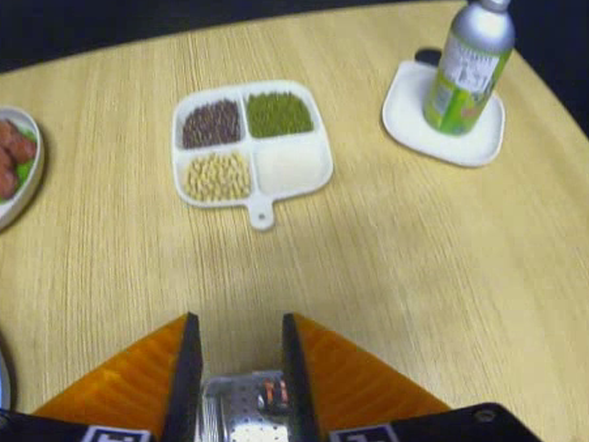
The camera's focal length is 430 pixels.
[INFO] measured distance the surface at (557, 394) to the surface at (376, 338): 19.5cm
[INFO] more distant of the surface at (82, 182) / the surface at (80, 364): the surface at (82, 182)
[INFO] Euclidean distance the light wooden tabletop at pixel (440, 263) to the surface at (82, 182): 37.1cm
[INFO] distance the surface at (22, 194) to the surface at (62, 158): 7.5cm
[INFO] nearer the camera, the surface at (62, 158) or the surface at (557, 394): the surface at (557, 394)
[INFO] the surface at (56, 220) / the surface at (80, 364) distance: 17.3cm
